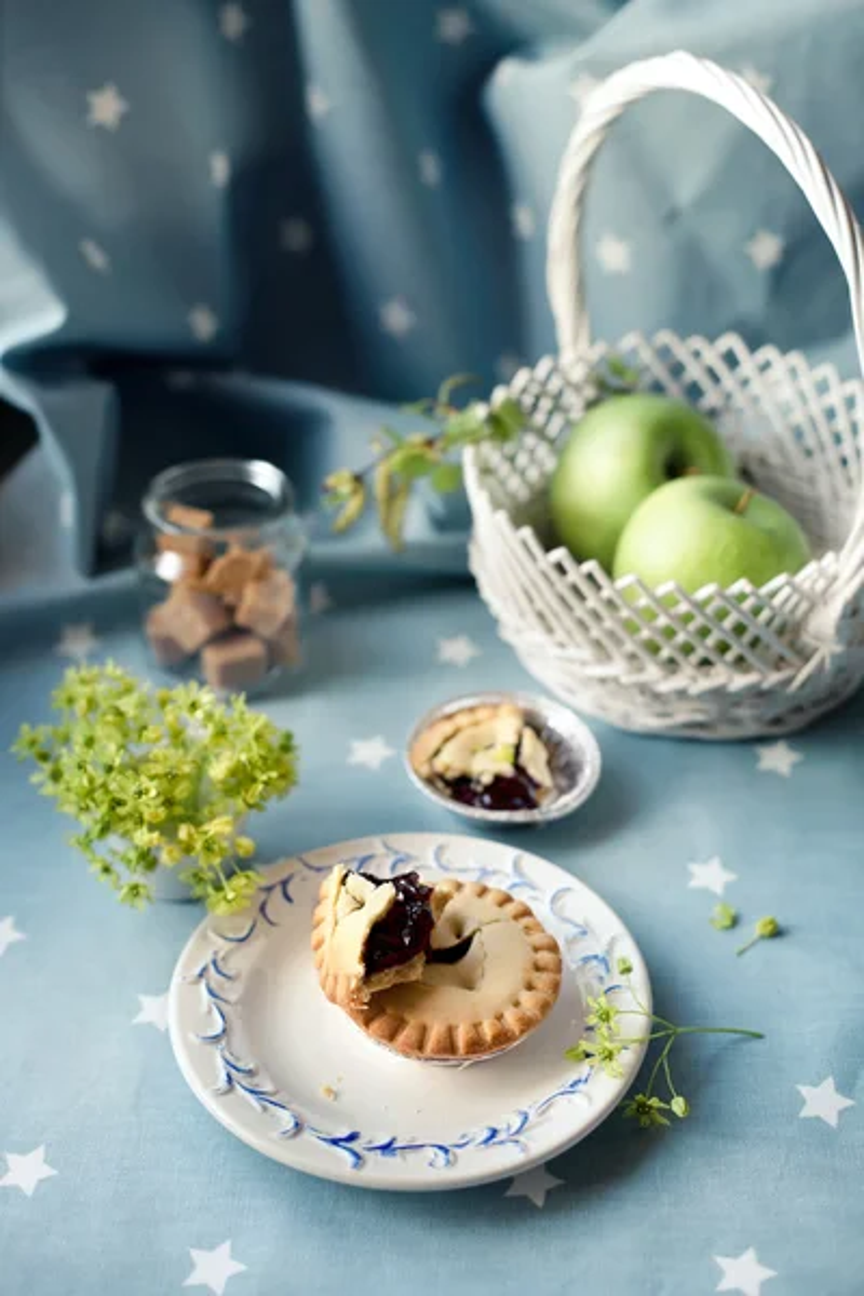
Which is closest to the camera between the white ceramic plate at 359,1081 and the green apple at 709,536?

That would be the white ceramic plate.

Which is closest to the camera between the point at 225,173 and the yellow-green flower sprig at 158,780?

That would be the yellow-green flower sprig at 158,780.

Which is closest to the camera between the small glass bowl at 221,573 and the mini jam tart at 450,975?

That would be the mini jam tart.

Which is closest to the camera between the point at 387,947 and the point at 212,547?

That would be the point at 387,947.

